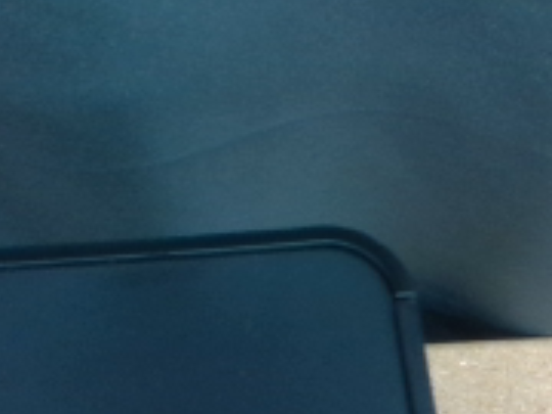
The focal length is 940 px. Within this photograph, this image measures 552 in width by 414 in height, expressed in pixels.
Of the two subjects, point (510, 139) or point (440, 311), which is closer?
point (510, 139)

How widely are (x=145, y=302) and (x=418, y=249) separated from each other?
28.4 centimetres

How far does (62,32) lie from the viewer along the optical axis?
28.9 cm

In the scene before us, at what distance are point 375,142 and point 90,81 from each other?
4.77 inches

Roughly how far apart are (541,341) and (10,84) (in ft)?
1.119

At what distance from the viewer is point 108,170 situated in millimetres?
362

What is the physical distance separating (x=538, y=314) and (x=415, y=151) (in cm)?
16.7

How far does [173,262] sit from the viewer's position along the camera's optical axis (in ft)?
0.679

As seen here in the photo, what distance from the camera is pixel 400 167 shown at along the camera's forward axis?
1.296 feet

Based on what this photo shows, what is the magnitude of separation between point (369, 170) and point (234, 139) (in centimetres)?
6.8

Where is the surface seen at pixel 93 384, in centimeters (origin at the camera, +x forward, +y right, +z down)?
(19.2, -3.7, 3.6)

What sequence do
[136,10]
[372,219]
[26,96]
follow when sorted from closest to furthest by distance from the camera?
[136,10], [26,96], [372,219]

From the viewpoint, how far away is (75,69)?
12.02 inches

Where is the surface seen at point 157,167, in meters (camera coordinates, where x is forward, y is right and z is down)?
(0.365, -0.045, -0.015)

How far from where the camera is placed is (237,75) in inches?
12.78

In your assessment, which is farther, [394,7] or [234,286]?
[394,7]

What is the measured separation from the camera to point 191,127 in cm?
34.5

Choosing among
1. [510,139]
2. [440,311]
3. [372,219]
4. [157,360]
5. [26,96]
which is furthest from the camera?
[440,311]

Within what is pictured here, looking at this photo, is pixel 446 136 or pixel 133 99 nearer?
pixel 133 99

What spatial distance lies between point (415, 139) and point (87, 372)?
0.214 m

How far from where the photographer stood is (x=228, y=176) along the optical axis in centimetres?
38.1

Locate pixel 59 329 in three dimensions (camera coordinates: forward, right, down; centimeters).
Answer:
(19.8, -4.5, 2.6)

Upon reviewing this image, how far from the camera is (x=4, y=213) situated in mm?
397
